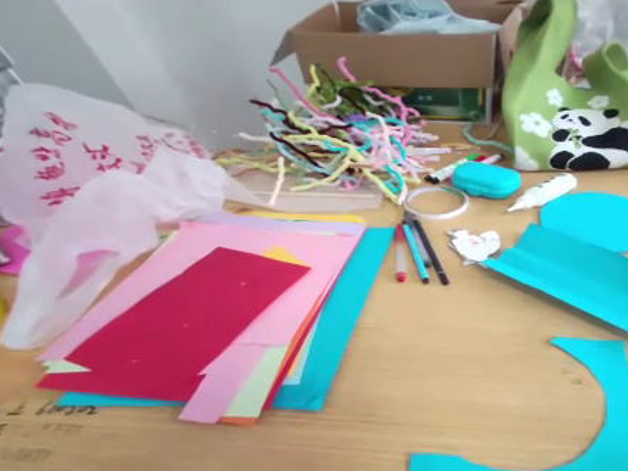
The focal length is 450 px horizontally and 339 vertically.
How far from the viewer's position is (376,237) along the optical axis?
1.812ft

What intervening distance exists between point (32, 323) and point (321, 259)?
0.931 feet

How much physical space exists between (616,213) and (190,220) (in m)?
0.542

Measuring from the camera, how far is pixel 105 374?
0.468 m

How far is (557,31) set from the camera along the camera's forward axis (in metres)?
0.579

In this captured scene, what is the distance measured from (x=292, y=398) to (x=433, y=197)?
379 millimetres

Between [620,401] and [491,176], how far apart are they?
0.396 m

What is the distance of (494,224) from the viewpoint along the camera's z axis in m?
0.522

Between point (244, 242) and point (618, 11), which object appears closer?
point (244, 242)

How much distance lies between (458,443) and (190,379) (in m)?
0.252

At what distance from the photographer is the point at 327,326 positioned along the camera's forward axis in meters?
0.445

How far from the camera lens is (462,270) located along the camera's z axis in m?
0.468

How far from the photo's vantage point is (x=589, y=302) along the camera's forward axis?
37.2 cm

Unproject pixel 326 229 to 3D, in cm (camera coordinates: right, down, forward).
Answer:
(1.9, -0.9, 58.7)

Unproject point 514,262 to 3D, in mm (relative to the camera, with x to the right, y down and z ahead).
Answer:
(214, 36, 452)

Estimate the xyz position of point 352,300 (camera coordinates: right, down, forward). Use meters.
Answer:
(0.040, 0.091, 0.470)

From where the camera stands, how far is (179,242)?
2.055ft

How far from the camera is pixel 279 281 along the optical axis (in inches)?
20.19

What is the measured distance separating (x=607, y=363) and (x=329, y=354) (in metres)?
0.251
